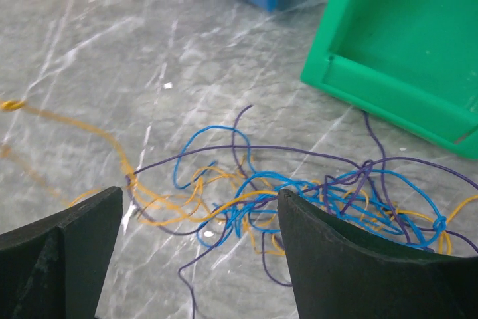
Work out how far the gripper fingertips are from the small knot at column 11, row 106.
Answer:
12.0 in
